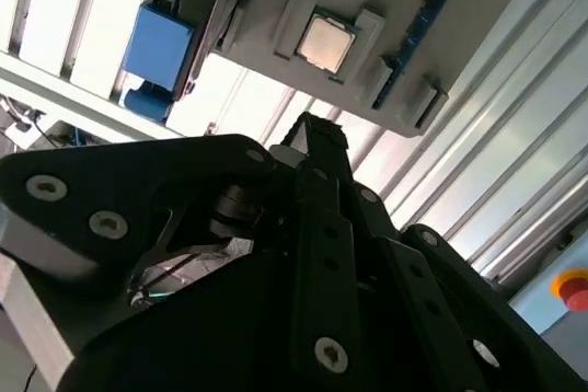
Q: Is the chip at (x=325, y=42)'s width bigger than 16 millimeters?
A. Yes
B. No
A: A. Yes
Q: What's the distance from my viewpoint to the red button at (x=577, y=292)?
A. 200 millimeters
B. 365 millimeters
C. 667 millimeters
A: B. 365 millimeters
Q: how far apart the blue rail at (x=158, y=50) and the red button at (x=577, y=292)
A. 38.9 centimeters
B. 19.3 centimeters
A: A. 38.9 centimeters
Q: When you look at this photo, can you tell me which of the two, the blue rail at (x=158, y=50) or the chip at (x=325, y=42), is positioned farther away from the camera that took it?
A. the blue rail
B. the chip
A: B. the chip
